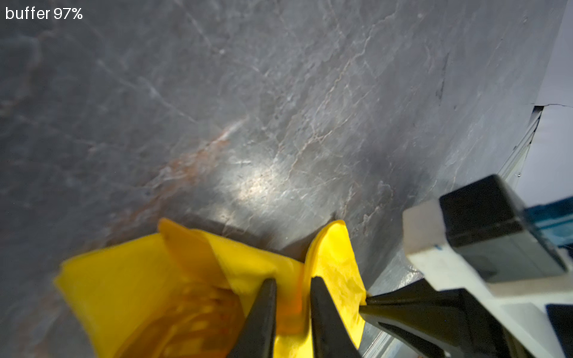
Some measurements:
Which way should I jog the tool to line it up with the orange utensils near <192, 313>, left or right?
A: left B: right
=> A
